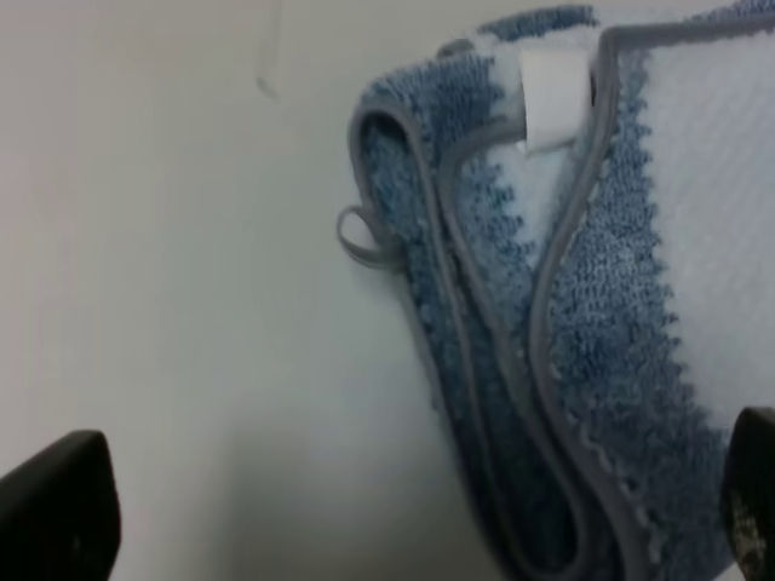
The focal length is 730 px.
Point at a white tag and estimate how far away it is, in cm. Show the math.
Pixel: (552, 98)
Edges: (552, 47), (561, 146)
Span in the image = √((561 − 552)² + (146 − 47)²) = 99 px
True span ≈ 3.2 cm
Distance = focal length × true span ÷ span in the image = 730 × 3.2 ÷ 99 = 23.6 cm
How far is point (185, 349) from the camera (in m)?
0.225
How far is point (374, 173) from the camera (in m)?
0.224
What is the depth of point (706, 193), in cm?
24.4
